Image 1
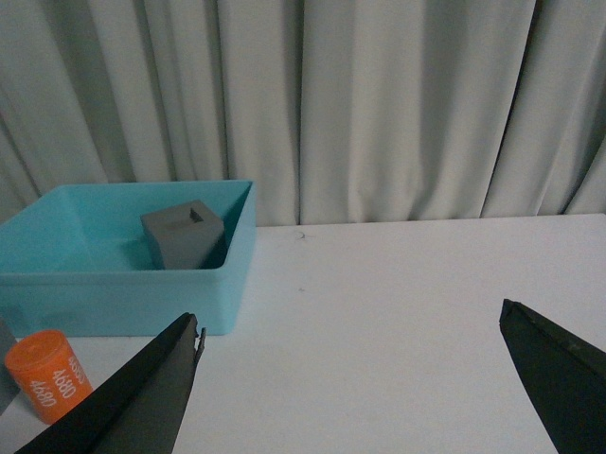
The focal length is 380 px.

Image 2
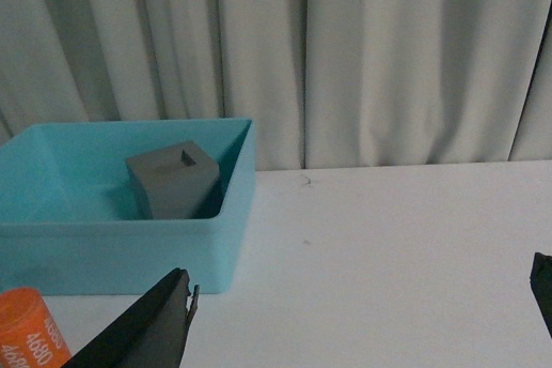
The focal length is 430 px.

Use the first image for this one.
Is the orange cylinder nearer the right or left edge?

left

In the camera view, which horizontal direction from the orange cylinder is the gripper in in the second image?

right

